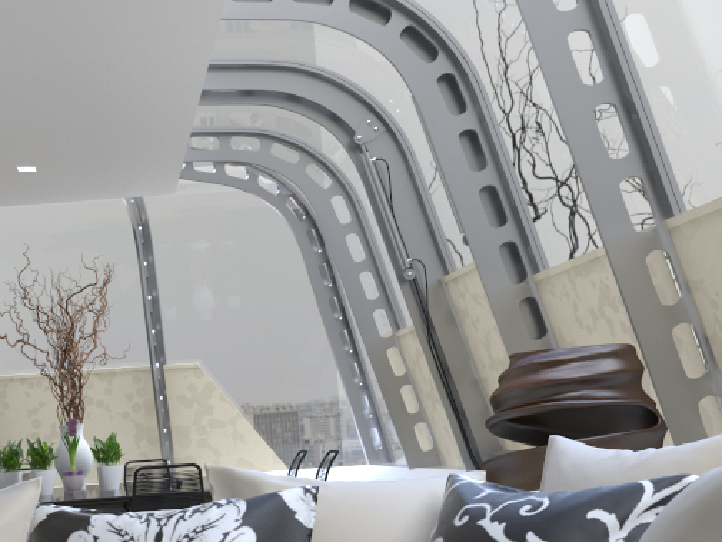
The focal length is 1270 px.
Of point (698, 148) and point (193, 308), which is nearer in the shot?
point (698, 148)

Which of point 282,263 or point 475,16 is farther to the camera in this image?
point 282,263

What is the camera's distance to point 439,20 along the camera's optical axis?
630 centimetres

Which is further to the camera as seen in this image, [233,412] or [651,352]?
[233,412]

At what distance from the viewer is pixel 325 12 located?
631 cm

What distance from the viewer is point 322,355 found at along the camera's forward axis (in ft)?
36.3

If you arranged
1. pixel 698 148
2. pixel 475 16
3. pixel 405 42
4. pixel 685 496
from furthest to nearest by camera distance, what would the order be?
pixel 405 42, pixel 475 16, pixel 698 148, pixel 685 496

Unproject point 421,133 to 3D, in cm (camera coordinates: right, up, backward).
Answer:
(35, 79, -745)

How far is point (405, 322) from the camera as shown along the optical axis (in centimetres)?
920

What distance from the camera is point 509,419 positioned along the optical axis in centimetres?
417

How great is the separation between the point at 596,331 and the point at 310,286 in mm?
5451

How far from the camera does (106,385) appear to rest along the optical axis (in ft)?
36.4

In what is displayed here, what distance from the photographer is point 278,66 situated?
25.3 feet

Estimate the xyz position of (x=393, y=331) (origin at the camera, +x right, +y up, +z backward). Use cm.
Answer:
(24, -44, -932)

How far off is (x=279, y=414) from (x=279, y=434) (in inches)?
7.2

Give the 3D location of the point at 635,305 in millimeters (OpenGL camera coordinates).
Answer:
(1041, -130, -4777)

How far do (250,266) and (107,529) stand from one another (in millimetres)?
8699

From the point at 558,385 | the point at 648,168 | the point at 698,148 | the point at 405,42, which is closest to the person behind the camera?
the point at 558,385

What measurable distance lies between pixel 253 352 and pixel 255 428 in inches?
27.1

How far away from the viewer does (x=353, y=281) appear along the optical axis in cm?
932

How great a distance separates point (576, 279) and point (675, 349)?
41.2 inches

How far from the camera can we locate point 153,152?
8290mm

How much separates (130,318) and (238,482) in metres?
8.70
